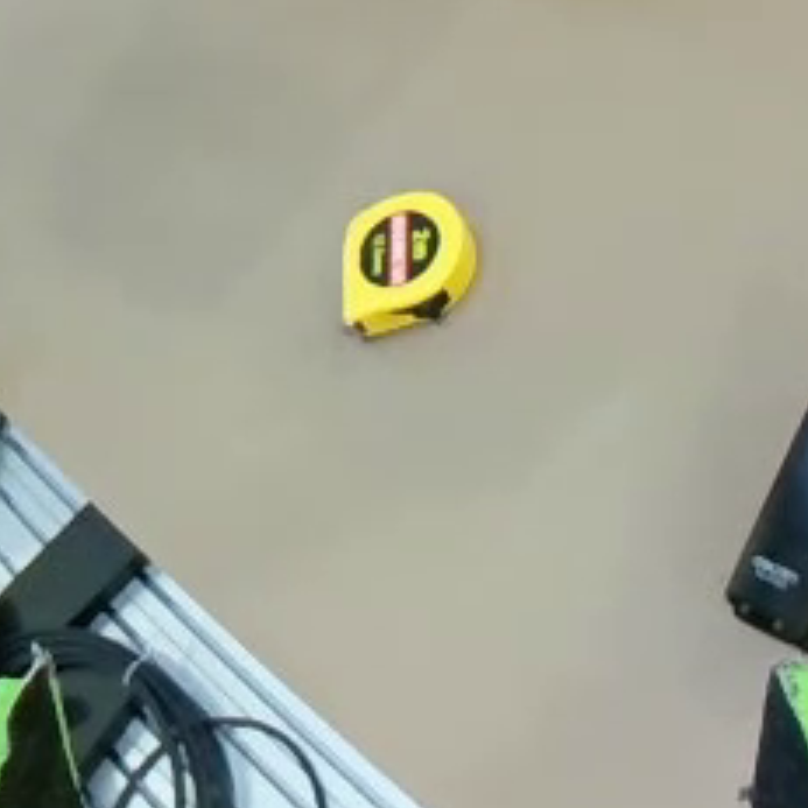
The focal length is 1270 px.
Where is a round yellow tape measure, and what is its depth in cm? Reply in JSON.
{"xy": [410, 246], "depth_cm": 55.0}
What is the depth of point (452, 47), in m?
0.62
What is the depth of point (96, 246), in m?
0.68
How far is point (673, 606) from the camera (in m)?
0.44
